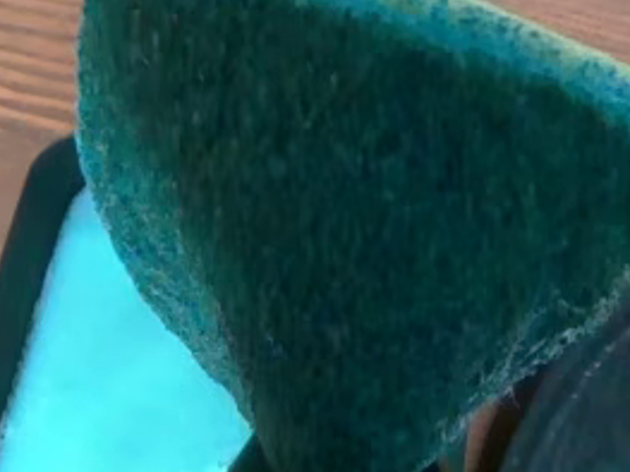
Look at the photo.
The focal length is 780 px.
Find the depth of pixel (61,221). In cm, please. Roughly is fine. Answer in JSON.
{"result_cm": 35}
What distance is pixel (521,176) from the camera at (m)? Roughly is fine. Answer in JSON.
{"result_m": 0.07}
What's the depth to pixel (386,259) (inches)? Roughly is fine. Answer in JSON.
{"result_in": 3}
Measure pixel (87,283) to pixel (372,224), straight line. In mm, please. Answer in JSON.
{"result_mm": 289}
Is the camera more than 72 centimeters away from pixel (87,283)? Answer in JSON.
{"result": false}
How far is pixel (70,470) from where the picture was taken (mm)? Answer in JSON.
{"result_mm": 317}
